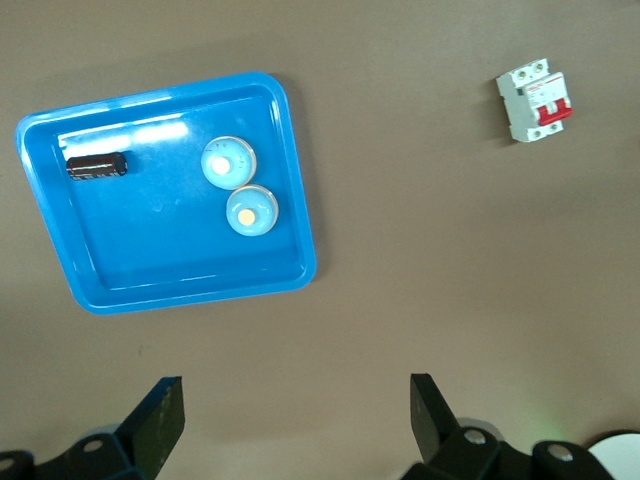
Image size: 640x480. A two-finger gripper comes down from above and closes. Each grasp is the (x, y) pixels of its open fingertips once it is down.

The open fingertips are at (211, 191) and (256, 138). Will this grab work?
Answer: Yes

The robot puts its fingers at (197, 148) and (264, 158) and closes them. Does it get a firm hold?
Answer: Yes

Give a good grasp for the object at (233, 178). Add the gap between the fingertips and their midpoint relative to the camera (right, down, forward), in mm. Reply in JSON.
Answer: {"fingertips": [[196, 150], [264, 177]], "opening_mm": 88, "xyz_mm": [-111, -94, 467]}

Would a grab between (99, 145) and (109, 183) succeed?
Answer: Yes

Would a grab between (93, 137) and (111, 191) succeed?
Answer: Yes

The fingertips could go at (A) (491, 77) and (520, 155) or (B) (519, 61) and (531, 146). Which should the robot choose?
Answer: B

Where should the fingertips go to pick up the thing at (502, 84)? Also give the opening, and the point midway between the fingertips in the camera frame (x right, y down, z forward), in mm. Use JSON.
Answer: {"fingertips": [[533, 55], [533, 145]], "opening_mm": 90, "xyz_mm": [223, -148, 405]}

